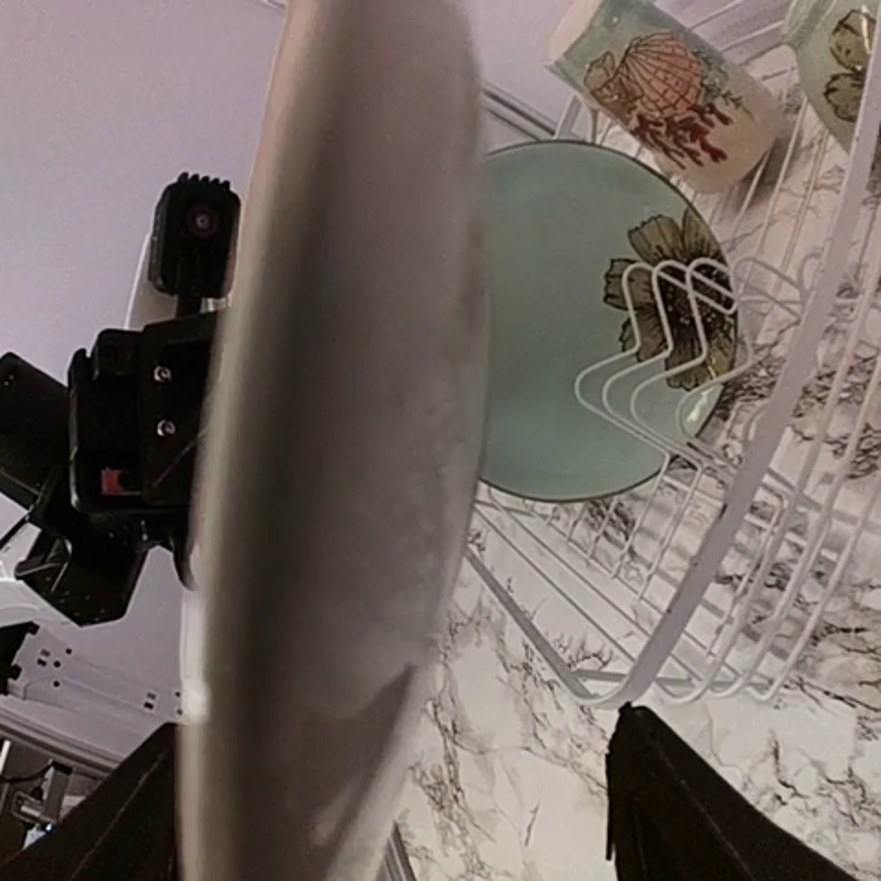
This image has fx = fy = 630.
### From the camera's perspective, should a hand pushing the cream floral mug sideways away from the gripper start on its left or right side?
Left.

### Sweeping right in the camera image, does the gripper travel away from or toward the cream floral mug?
Toward.

